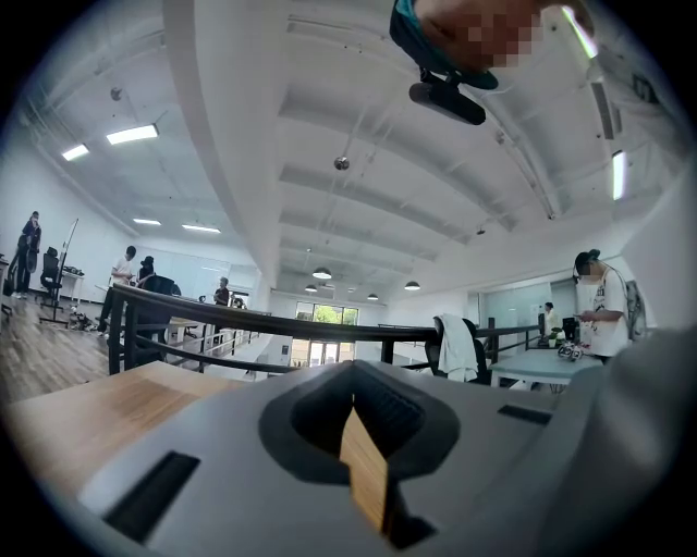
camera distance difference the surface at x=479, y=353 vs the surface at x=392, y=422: 76 cm
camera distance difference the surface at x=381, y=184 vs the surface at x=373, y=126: 119 cm
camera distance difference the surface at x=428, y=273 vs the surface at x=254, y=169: 386 cm
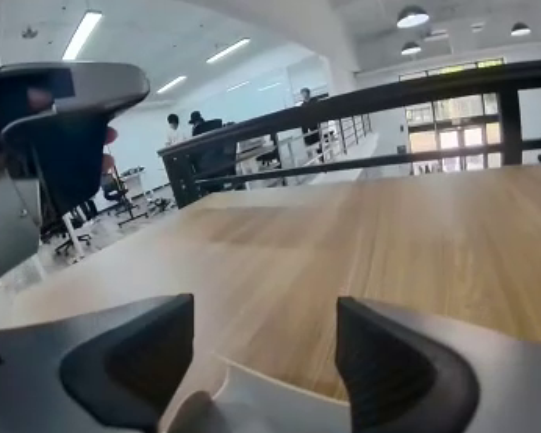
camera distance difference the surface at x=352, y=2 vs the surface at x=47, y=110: 350 cm
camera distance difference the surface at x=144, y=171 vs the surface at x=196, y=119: 208 cm
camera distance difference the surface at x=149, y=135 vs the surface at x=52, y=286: 527 cm
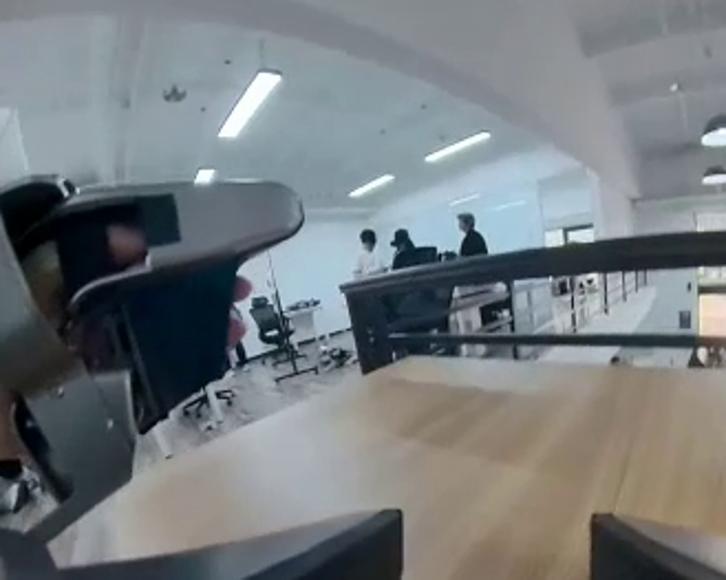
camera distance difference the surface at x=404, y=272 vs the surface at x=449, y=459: 81 cm
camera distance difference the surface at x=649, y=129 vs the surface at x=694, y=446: 379 cm
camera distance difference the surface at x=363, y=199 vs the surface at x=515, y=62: 472 cm
